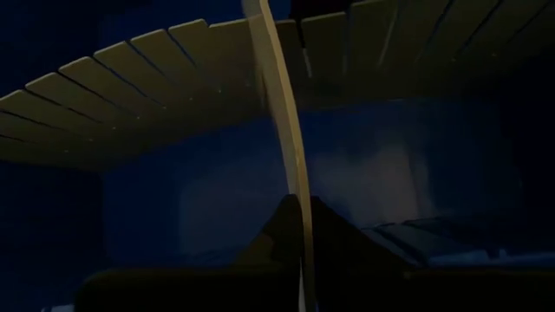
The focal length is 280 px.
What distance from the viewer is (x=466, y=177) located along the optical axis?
23.5 centimetres

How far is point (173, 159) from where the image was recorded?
27.2 cm

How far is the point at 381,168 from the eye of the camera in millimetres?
249

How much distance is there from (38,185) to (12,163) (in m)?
0.025

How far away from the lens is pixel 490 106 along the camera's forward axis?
0.240m

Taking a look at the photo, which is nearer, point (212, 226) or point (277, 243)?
point (277, 243)

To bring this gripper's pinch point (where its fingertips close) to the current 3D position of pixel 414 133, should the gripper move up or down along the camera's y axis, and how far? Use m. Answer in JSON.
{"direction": "up", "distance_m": 0.042}

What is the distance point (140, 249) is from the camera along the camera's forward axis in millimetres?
267

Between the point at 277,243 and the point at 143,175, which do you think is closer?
the point at 277,243

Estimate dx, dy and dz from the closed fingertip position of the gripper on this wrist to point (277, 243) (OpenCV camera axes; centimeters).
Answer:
(-1.1, 0.1, -4.3)

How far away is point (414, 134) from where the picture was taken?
0.247 meters

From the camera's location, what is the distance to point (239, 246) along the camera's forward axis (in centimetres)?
24.6

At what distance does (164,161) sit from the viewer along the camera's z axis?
0.274 metres

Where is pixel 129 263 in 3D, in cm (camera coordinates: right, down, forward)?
(-14.4, 10.1, 26.7)

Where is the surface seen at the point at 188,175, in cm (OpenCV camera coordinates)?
(-8.7, 1.6, 26.8)

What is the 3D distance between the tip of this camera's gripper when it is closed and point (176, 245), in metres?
0.194

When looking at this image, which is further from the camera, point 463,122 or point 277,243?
point 463,122

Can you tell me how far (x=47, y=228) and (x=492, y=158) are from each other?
0.379m

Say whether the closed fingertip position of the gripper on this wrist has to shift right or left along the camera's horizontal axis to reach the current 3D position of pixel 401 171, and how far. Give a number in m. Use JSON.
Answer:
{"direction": "right", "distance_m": 0.097}

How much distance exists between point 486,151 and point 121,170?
338mm

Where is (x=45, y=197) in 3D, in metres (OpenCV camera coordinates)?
(-0.198, 0.033, 0.235)

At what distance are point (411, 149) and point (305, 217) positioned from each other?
0.655 ft

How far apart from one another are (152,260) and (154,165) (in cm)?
9.0

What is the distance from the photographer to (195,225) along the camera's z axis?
0.259m

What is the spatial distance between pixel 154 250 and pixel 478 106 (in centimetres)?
32.1
